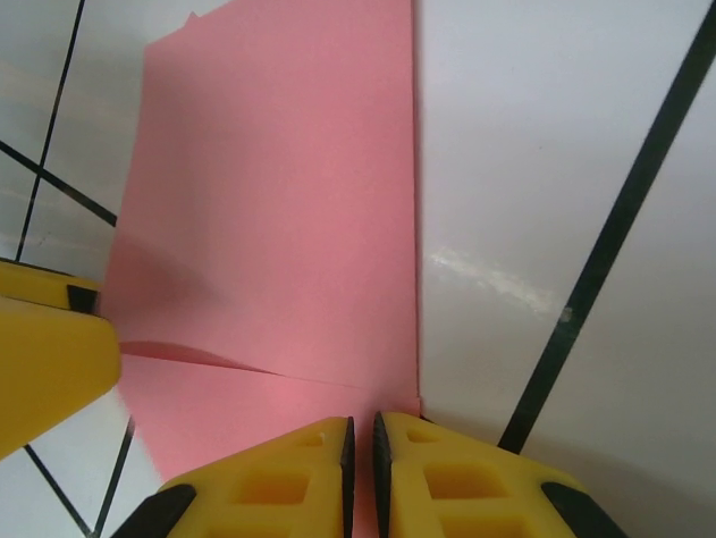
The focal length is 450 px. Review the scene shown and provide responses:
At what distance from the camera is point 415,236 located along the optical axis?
9.4cm

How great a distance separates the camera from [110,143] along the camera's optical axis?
155mm

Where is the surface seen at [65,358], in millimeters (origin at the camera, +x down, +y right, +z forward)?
(18, -59, 88)

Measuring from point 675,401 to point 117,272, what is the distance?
153 millimetres

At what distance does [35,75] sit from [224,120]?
12.3 centimetres

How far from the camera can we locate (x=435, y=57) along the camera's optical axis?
9.4 cm

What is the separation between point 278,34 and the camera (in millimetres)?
116

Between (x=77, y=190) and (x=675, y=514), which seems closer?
(x=675, y=514)

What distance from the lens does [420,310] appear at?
92 millimetres

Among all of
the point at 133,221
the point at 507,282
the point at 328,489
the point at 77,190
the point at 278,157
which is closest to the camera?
the point at 328,489

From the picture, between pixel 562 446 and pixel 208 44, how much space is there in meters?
0.135

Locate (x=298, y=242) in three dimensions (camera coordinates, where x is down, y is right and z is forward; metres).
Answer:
(-0.006, -0.014, 0.108)

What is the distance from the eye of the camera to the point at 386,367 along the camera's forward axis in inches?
3.71

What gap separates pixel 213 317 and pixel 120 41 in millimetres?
108

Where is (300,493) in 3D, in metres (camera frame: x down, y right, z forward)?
(0.035, -0.009, 0.070)

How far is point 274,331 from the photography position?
0.110 m

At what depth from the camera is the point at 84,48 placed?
0.550 ft

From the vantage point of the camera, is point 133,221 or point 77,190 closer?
point 133,221

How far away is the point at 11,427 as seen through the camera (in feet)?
0.256

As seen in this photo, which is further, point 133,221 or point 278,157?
point 133,221

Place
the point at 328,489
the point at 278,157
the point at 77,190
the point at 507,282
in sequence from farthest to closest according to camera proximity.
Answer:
the point at 77,190, the point at 278,157, the point at 507,282, the point at 328,489

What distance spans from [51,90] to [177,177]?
94 millimetres

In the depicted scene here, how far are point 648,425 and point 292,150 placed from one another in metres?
0.092
